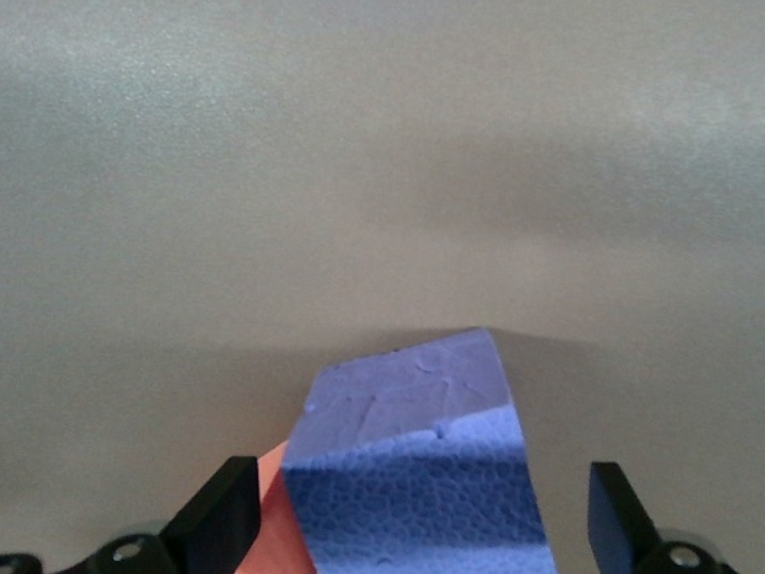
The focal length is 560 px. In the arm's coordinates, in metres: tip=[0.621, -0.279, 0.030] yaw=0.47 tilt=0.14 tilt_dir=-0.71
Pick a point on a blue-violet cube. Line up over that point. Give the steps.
Blue-violet cube: pixel (421, 490)
Going straight down, the gripper lands at: (425, 490)
Offset right in the picture ≈ 0.000 m
Offset up in the picture ≈ 0.017 m
Picture right, in the arm's axes = (cos(yaw), sin(yaw)) = (cos(0.47), sin(0.47)) = (0.892, 0.453)
Picture up, in the arm's axes = (-sin(yaw), cos(yaw)) = (-0.453, 0.892)
Move = offset right × picture right + offset up × picture up = 0.000 × (0.892, 0.453) + 0.017 × (-0.453, 0.892) = (-0.008, 0.015) m
New position = tip + move = (0.621, -0.279) + (-0.008, 0.015) = (0.613, -0.264) m
Distance to move = √((-0.008)² + 0.015²) = 0.017 m
Already lined up (within 0.02 m)? 0.017 < 0.02, so yes
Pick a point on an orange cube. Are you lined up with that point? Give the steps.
Orange cube: pixel (269, 571)
Going straight down, the gripper lands at: (425, 490)
Offset right in the picture ≈ -0.039 m
Offset up in the picture ≈ -0.006 m
Picture right, in the arm's axes = (cos(yaw), sin(yaw)) = (cos(0.47), sin(0.47)) = (0.892, 0.453)
Picture up, in the arm's axes = (-sin(yaw), cos(yaw)) = (-0.453, 0.892)
Move = offset right × picture right + offset up × picture up = -0.039 × (0.892, 0.453) + (-0.006) × (-0.453, 0.892) = (-0.032, -0.023) m
New position = tip + move = (0.621, -0.279) + (-0.032, -0.023) = (0.589, -0.302) m
Distance to move = √((-0.032)² + (-0.023)²) = 0.039 m
Lined up (within 0.02 m)? 0.039 ≥ 0.02, so no
